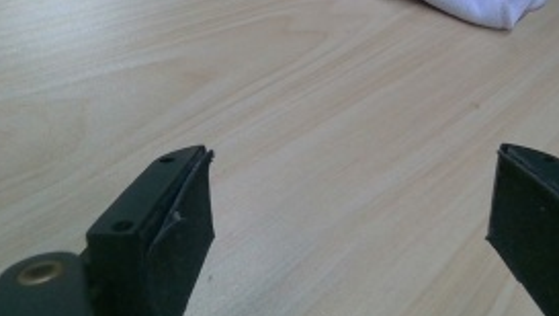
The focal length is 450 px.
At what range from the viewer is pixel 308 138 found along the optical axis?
207 mm

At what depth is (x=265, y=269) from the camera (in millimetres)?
164

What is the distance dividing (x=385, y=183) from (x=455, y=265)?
0.149ft

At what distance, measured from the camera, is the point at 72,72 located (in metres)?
0.200

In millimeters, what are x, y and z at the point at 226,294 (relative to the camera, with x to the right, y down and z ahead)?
(-18, 47, 156)

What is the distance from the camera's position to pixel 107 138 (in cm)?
18.3

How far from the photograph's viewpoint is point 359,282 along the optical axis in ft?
0.552

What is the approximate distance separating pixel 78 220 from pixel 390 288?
0.117 meters

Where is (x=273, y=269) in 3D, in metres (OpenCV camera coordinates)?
(-0.002, 0.041, 0.165)

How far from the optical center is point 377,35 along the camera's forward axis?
0.882 feet

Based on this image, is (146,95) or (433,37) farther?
(433,37)

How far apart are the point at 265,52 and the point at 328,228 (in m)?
0.106

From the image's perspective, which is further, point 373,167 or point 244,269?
point 373,167

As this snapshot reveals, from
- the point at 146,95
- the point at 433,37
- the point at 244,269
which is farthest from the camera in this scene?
the point at 433,37

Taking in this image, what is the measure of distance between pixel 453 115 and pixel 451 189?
5.3 centimetres

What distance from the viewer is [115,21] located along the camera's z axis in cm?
22.6

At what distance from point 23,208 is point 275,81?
0.122 metres

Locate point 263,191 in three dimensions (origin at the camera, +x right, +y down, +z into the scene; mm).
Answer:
(-6, 14, 184)

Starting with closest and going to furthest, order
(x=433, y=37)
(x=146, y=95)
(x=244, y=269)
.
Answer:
1. (x=244, y=269)
2. (x=146, y=95)
3. (x=433, y=37)

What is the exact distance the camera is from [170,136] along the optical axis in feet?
0.627

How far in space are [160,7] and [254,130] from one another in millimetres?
94

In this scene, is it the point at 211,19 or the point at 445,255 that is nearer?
the point at 445,255

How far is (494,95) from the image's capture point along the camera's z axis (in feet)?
0.850
